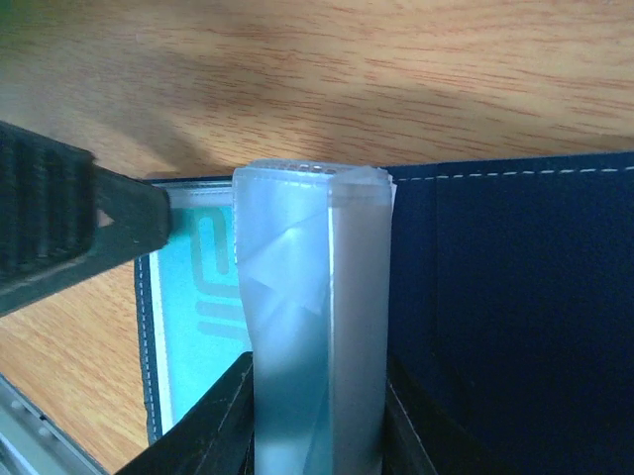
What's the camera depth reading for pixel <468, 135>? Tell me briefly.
Depth: 8.2 cm.
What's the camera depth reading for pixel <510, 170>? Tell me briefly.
Depth: 7.4 cm.
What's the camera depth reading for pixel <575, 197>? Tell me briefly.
Depth: 7.0 cm.
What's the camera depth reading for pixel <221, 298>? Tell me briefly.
Depth: 11.0 cm.
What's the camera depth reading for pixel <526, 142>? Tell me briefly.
Depth: 7.7 cm.
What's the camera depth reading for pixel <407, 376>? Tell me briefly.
Depth: 7.6 cm.
